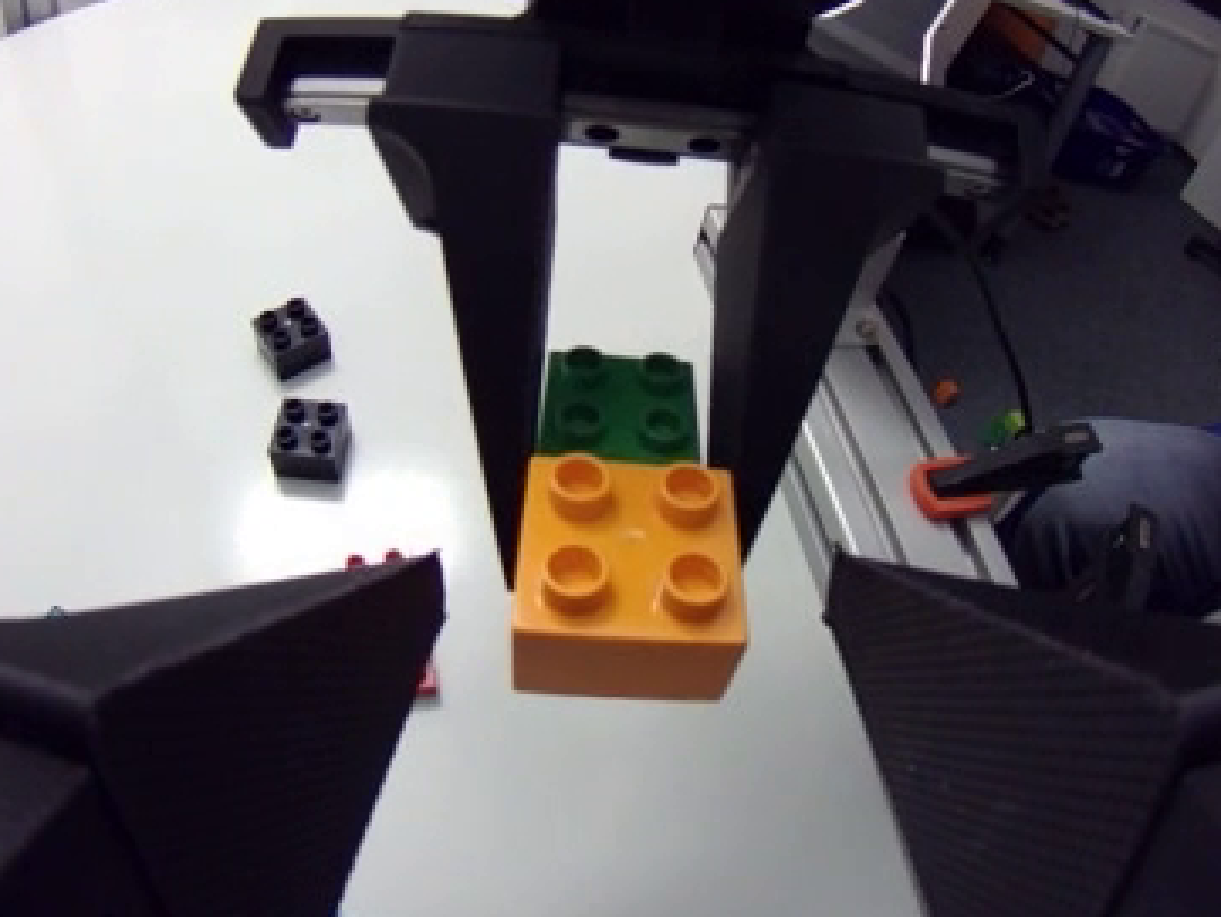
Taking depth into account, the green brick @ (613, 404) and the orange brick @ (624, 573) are 0.035 m apart.
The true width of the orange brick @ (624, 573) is 0.033 m.
